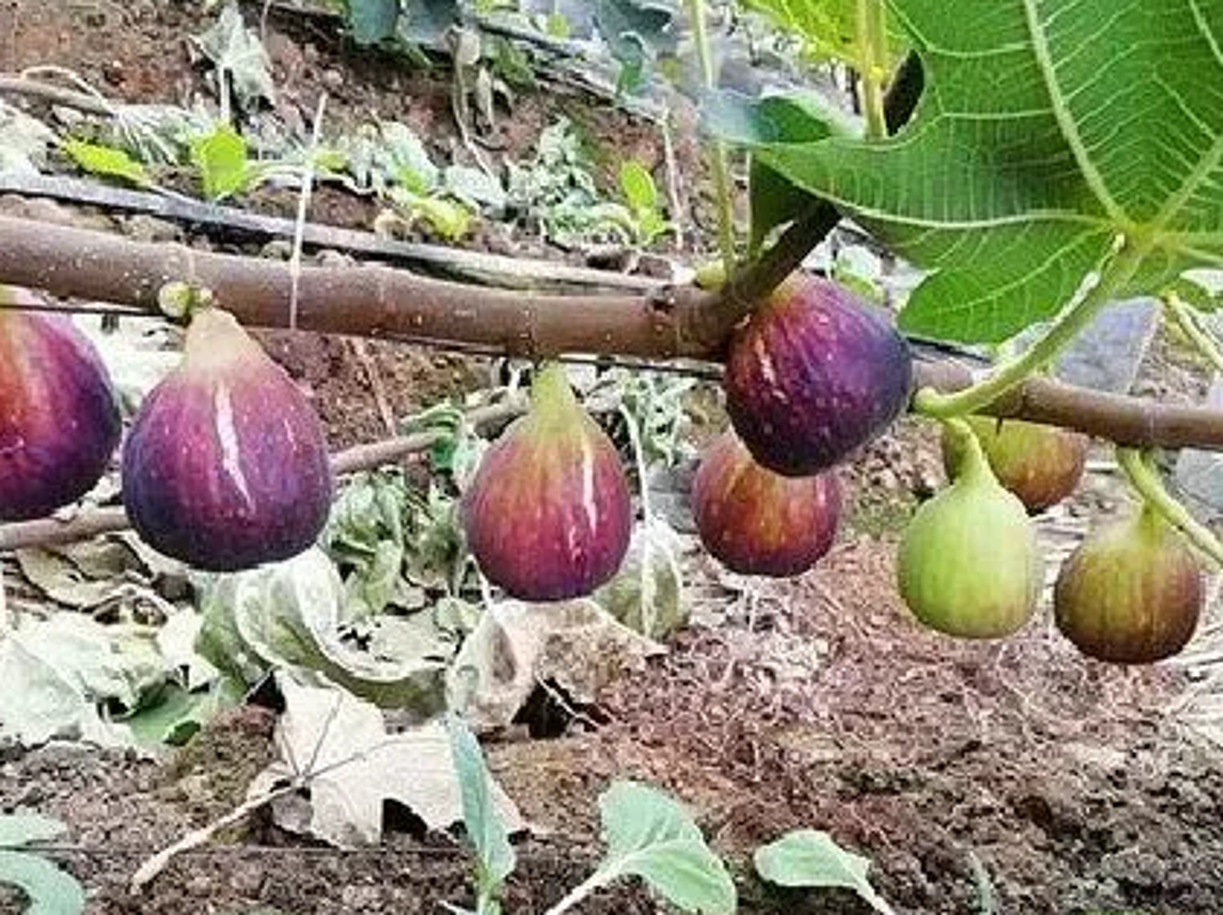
less depth (the green fig seen at (971, 553) vs the ripe fig seen at (225, 457)): The ripe fig
the green fig seen at (971, 553) len: 2.3 in
width of the green fig seen at (971, 553) in scene: 1.5 in
the ripe fig seen at (225, 457) width, estimated: 1.8 in
